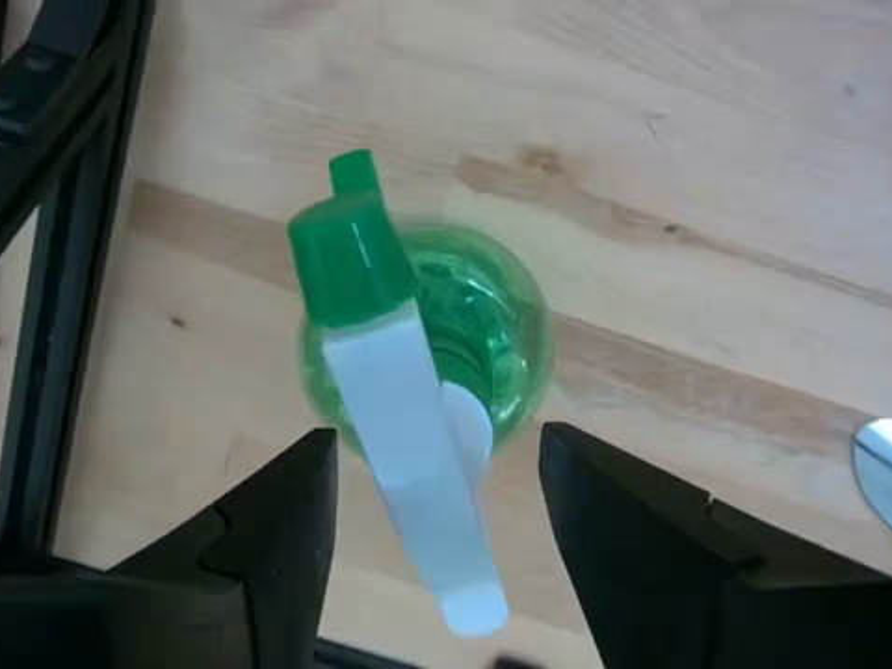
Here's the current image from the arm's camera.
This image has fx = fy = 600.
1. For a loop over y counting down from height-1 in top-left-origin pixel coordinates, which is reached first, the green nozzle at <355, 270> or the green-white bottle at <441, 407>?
the green-white bottle
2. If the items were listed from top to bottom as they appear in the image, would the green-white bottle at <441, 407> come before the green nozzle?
no
